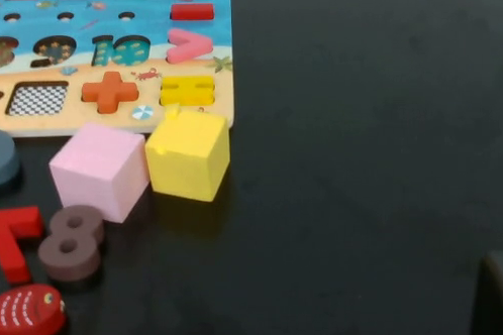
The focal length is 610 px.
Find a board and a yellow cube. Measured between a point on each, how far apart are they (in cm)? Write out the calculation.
Board: pixel (35, 41), depth ≈ 45.5 cm
Yellow cube: pixel (189, 145), depth ≈ 33.5 cm
Difference across the image ≈ 14.9 cm
Depth difference = 45.5 − 33.5 = 12.0 cm
Distance = √(difference across the image² + depth difference²) = √(14.9² + 12.0²) = 19.1 cm
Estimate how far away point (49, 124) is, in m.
0.389
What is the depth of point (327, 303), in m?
0.305
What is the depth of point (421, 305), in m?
0.306
